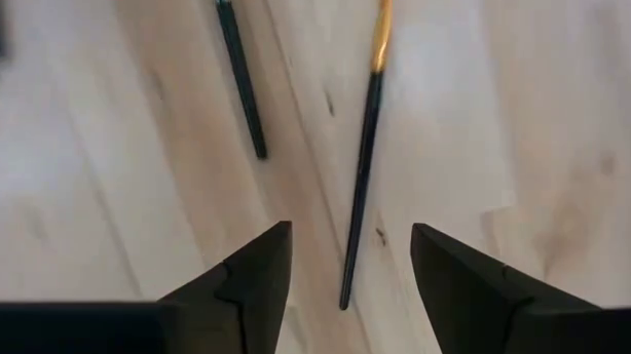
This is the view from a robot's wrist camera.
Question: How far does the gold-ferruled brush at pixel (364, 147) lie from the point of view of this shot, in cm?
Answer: I'd say 17.2cm.

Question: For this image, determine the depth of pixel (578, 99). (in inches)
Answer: Around 6.3in.

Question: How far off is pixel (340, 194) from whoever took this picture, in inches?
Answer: 7.1in or so.

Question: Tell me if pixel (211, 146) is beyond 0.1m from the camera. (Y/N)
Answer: Y

